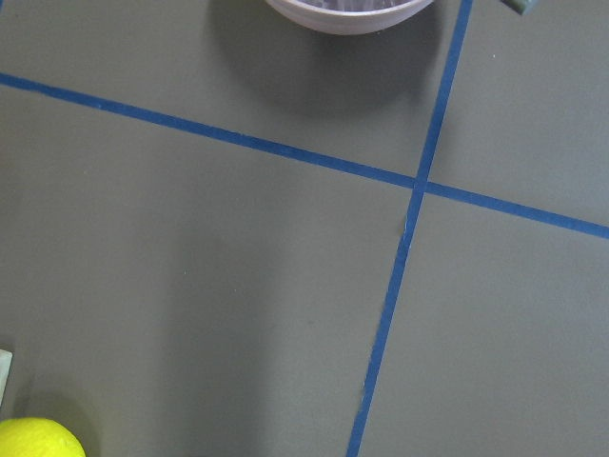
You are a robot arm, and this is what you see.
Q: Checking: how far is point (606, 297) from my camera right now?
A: 38.9 cm
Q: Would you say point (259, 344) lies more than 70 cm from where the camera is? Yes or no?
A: no
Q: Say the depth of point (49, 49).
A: 39.1 cm
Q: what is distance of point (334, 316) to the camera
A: 38.9 cm
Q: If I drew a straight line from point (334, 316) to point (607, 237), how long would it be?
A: 25.3 cm
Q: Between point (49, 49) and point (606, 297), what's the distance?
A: 54.4 cm
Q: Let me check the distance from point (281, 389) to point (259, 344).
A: 4.5 cm
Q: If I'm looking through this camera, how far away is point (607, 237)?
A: 39.0 cm
